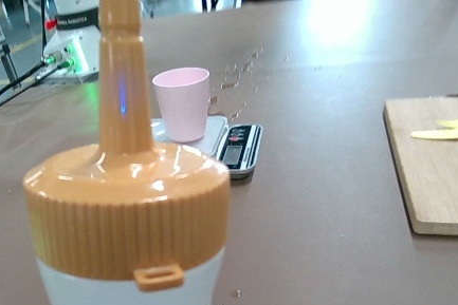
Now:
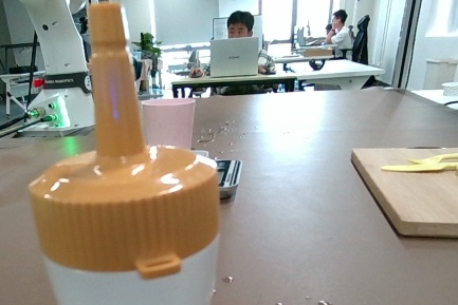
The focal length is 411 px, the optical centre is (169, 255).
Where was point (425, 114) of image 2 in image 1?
out of view
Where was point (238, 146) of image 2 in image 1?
[263, 93]
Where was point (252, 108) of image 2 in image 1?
[285, 25]
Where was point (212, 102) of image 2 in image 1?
[240, 18]
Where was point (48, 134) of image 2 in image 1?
[67, 81]
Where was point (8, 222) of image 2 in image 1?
hidden
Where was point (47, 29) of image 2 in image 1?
out of view
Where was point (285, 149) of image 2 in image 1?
[313, 97]
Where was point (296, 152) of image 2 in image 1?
[325, 102]
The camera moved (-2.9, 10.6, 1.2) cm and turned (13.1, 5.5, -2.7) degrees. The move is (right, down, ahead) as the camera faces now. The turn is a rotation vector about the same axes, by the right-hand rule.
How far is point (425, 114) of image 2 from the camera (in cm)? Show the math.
In image 1: out of view, so can't triangulate
Depth by eye ≈ 102.2 cm
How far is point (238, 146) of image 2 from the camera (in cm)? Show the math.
In image 1: (263, 93)
Lens distortion: small
Corrected for the turn = (263, 93) rotated by (-13.1, -5.5, 2.7) degrees = (223, 199)
Parallax in y = 199 - 146 = 53 px
Pixels from centre = 199 - 255 = -56 px
Depth = (focal length × move down - pixels from centre × move ahead) / parallax = (411 × 10.6 - (-56) × 1.2) / 53 = (4356.6 - (-67.2)) / 53 = 4423.8 / 53 = 83.5 cm
